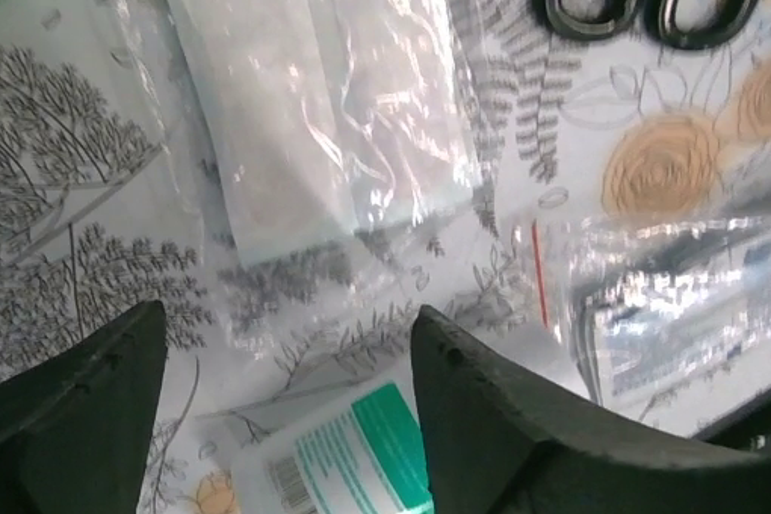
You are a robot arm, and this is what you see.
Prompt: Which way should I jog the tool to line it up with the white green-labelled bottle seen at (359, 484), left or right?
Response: right

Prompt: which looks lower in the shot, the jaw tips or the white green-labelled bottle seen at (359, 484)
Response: the white green-labelled bottle seen at (359, 484)

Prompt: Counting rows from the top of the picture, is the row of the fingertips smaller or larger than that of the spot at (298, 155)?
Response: larger

